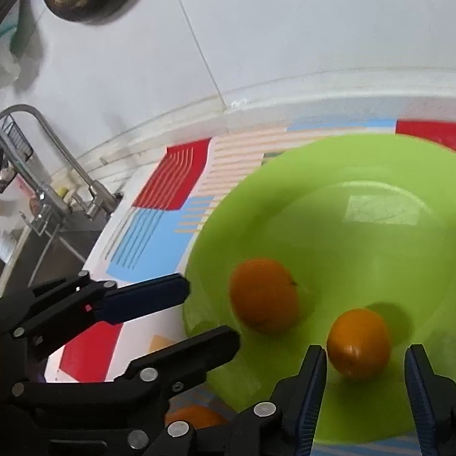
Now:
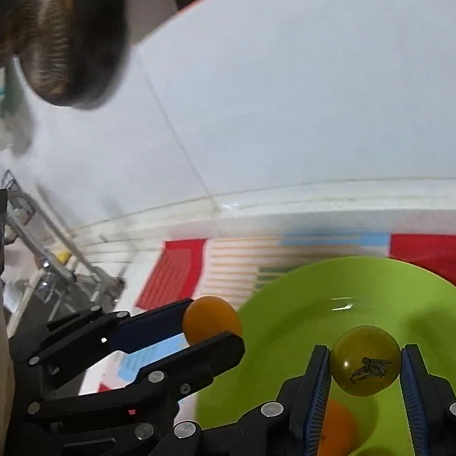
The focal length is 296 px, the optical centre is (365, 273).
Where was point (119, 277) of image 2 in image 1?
[117, 193]
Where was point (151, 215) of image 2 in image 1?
[156, 125]
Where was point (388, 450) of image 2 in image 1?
[396, 307]
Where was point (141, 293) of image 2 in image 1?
[138, 198]
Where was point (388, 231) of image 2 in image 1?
[395, 117]
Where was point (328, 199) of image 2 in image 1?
[338, 88]
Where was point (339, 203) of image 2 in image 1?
[348, 90]
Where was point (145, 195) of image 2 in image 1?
[152, 103]
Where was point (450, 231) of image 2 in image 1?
[455, 119]
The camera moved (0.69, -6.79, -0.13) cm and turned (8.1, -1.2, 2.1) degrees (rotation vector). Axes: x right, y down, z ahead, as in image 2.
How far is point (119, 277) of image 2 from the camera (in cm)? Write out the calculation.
Same point in image 1: (117, 193)
Lens distortion: too large to triangulate
Estimated depth ~ 33.6 cm
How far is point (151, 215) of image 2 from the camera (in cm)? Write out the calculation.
Same point in image 1: (156, 125)
Lens distortion: too large to triangulate
Estimated depth ~ 31.3 cm
